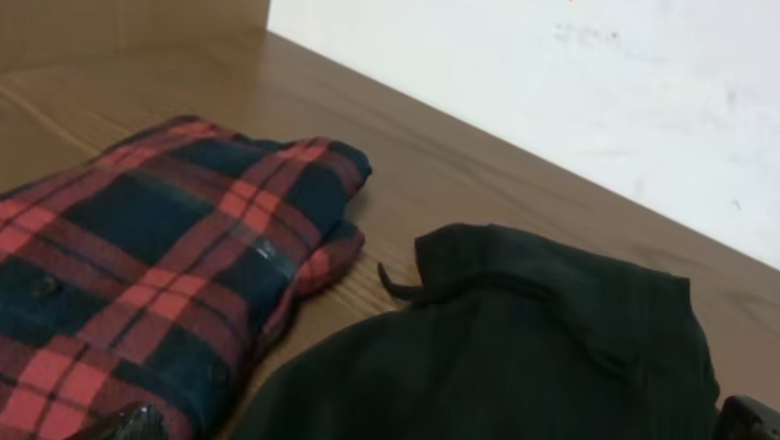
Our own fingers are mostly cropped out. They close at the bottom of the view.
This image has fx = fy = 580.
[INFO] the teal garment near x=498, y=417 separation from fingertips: 6.5 inches.
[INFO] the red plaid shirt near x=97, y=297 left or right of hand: Left.
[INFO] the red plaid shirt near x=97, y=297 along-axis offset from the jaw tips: 5.1 inches.
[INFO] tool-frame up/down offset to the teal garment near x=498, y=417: Down 4.4 inches.
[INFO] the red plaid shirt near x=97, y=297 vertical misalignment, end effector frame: Down 2.3 inches.
